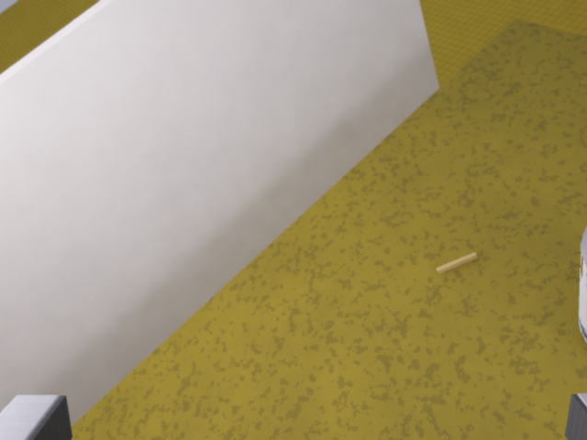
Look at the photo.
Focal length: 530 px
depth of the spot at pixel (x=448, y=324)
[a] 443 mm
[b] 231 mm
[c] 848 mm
[a]

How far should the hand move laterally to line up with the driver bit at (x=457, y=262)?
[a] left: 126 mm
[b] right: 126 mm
[b]

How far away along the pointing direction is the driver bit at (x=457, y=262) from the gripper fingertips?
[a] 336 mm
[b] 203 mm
[a]

